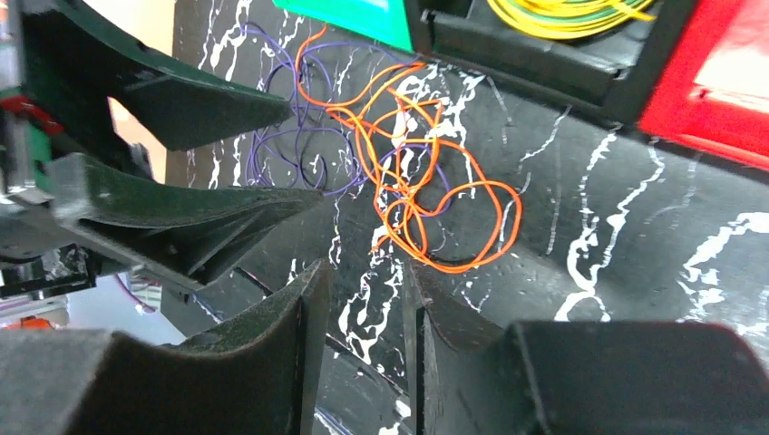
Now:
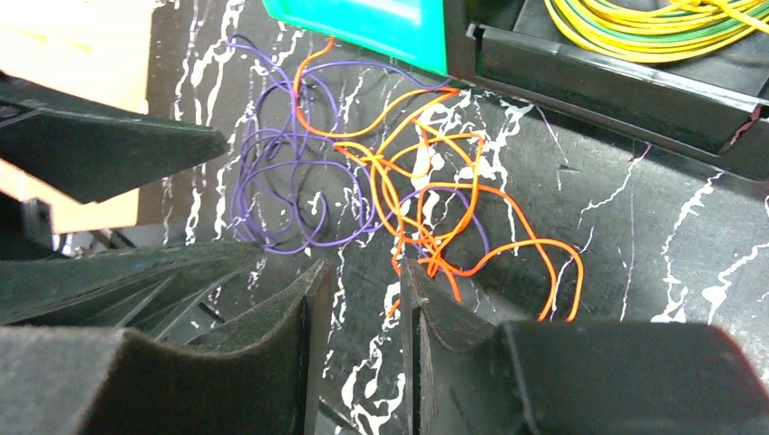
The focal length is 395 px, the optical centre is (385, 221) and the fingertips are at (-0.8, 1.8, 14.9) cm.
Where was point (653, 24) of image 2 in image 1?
[563, 8]
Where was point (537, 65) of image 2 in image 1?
[475, 42]
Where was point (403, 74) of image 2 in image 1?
[385, 53]
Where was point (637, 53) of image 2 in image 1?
[554, 32]
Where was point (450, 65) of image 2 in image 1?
[413, 44]
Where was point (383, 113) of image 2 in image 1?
[368, 85]
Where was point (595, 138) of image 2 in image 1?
[531, 100]
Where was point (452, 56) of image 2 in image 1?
[414, 36]
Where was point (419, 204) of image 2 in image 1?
[397, 160]
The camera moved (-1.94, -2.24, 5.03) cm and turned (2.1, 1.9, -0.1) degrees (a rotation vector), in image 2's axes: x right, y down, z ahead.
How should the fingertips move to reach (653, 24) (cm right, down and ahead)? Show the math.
Same point in image 1: (563, 8)
Lens distortion: small
Corrected for the turn = (563, 8) rotated by (-2.1, -1.9, 0.1) degrees = (545, 29)
Shift in x = 545 − 653 = -108 px
Pixels from centre = 545 − 385 = 160 px
Depth = (focal length × move right − pixels from centre × move ahead) / shift = (395 × (-1.94) − 160 × 5.03) / (-108) = (-766.3 − 804.8) / (-108) = -1571.1 / (-108) = 14.5 cm
Right of the camera ≈ 10.0 cm
Down from the camera ≈ -7.4 cm
Offset = (right, down, depth) − fingertips = (10.0, -7.4, 14.5) − (-0.8, 1.8, 14.9) = (10.8, -9.2, -0.4) cm
Would closing now pinch that exact spot? no
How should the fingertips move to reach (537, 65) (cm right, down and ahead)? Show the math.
Same point in image 1: (475, 42)
Lens distortion: small
Corrected for the turn = (475, 42) rotated by (-2.1, -1.9, 0.1) degrees = (460, 60)
Shift in x = 460 − 537 = -77 px
Pixels from centre = 460 − 385 = 75 px
Depth = (focal length × move right − pixels from centre × move ahead) / shift = (395 × (-1.94) − 75 × 5.03) / (-77) = (-766.3 − 377.25) / (-77) = -1143.55 / (-77) = 14.9 cm
Right of the camera = (x − centre x) × depth / focal length = (537 − 385) × 14.9 / 395 = 5.7 cm
Down from the camera = (y − centre y) × depth / focal length = (65 − 221) × 14.9 / 395 = -5.9 cm
Offset = (right, down, depth) − fingertips = (5.7, -5.9, 14.9) − (-0.8, 1.8, 14.9) = (6.5, -7.7, 0.0) cm
Would closing now pinch that exact spot? no
